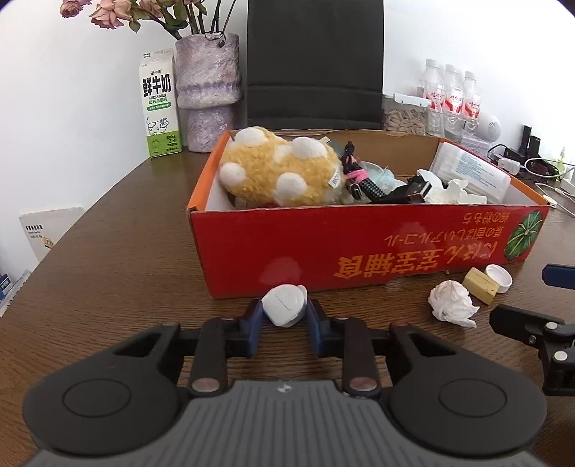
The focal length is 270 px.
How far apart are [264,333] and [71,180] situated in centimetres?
81.8

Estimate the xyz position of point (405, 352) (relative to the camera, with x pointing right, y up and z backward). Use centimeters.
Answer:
(3.7, -3.5, -7.2)

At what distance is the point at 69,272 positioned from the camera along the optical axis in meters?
0.203

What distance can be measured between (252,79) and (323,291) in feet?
1.345

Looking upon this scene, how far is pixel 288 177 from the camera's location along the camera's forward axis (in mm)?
175

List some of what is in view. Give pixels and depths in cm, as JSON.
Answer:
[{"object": "yellow plush toy", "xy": [280, 168], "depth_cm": 17.9}, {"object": "milk carton", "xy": [160, 107], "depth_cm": 44.9}, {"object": "red cardboard box", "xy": [359, 244], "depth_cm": 16.2}]

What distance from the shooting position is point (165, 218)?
28.3 cm

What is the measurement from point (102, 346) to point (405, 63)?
28.08 inches

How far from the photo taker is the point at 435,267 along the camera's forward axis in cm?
18.6

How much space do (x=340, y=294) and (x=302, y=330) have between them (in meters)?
0.042

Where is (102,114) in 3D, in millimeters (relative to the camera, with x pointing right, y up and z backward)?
(-473, 325, -519)

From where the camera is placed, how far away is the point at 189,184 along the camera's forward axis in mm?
362

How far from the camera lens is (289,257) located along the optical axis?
16.3cm

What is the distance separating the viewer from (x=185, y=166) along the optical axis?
1.419ft

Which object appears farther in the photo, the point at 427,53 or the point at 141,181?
the point at 427,53

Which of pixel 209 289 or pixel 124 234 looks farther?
pixel 124 234

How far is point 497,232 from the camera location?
173mm

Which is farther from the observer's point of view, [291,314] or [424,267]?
[424,267]
